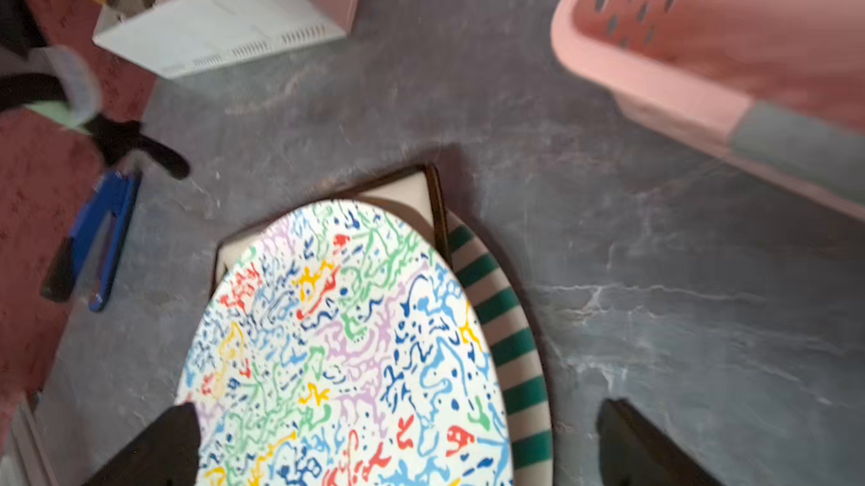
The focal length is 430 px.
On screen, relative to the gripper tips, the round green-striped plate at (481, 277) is higher.
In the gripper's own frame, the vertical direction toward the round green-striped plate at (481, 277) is down.
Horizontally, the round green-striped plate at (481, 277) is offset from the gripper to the right.
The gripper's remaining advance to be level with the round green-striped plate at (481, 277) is 12 centimeters.
